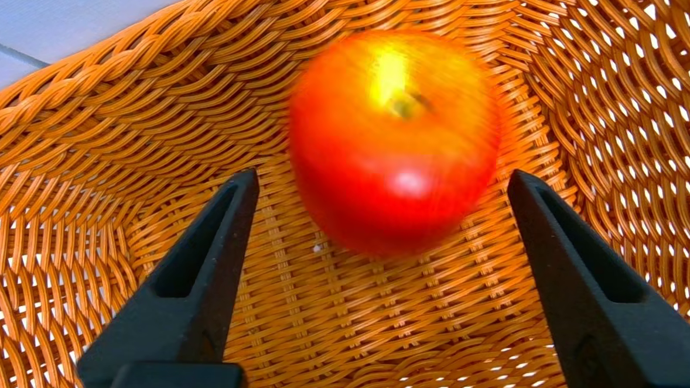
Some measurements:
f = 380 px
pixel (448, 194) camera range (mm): 130
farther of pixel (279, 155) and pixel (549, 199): pixel (279, 155)
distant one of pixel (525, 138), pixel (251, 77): pixel (525, 138)
